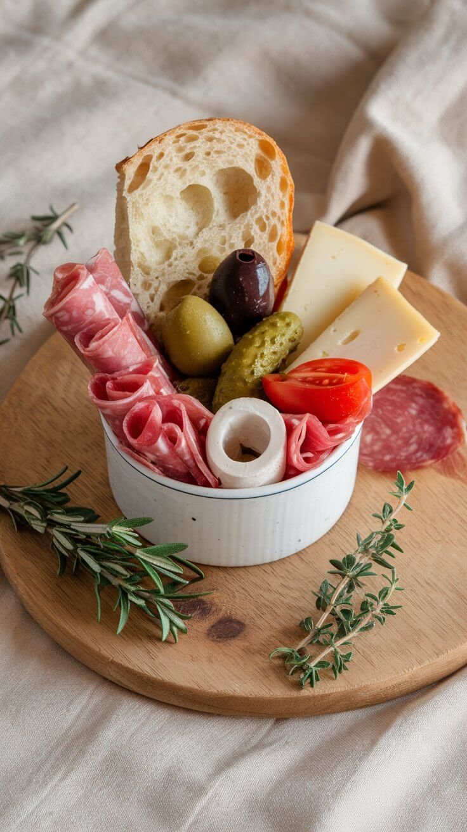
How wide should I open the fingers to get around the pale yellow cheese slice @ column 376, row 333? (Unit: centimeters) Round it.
Best guess: 4 cm.
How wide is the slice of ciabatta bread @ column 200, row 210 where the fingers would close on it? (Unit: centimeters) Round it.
About 8 cm, judging by the image.
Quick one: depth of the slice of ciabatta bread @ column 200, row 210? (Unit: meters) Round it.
Maybe 0.56 m.
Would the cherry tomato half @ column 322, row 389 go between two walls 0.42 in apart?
nope
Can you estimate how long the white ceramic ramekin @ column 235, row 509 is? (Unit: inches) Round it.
3 in end to end.
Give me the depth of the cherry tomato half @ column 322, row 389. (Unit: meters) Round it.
Roughly 0.48 m from the viewpoint.
